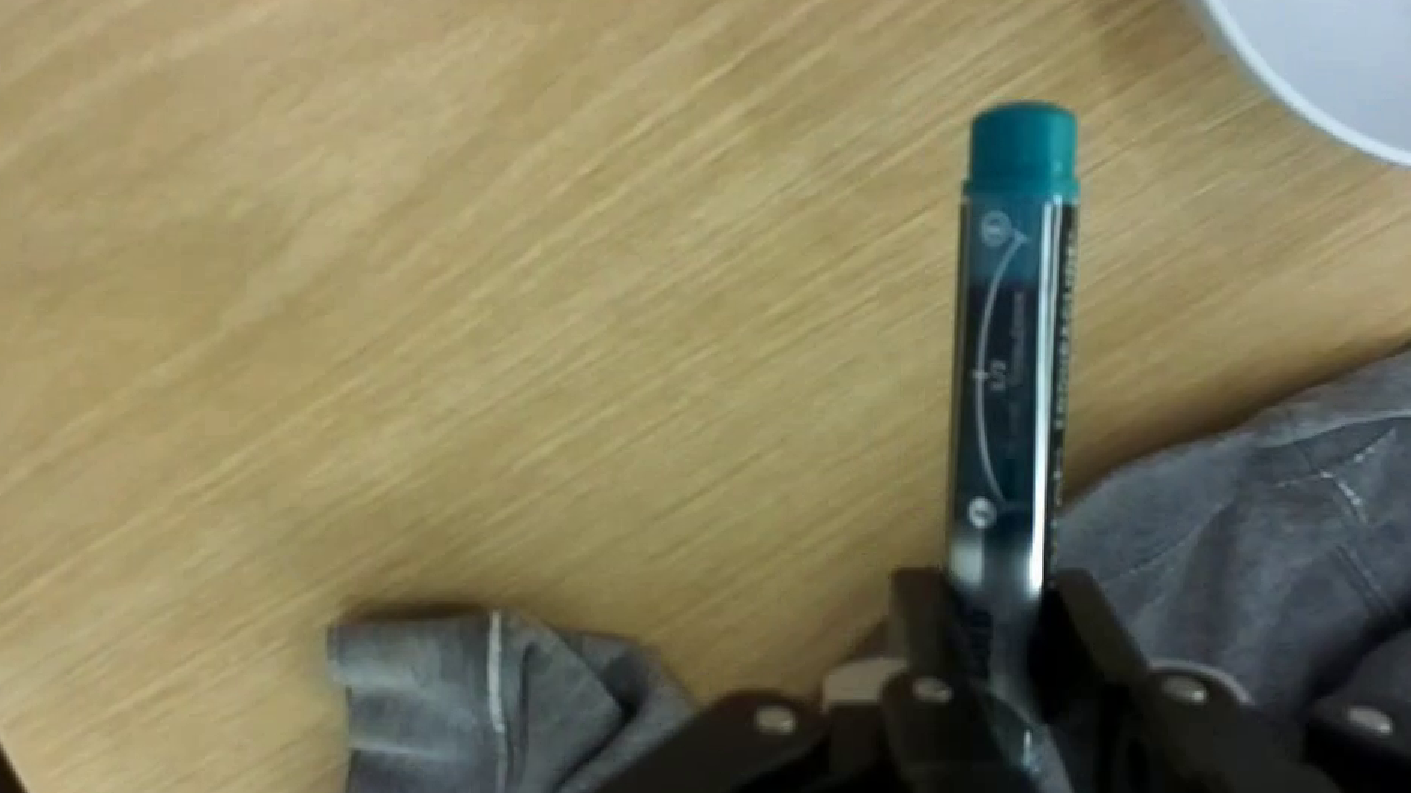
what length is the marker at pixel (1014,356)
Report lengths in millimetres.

78mm

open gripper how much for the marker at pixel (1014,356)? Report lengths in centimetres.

1.5cm

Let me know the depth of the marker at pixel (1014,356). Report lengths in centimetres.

14.5cm

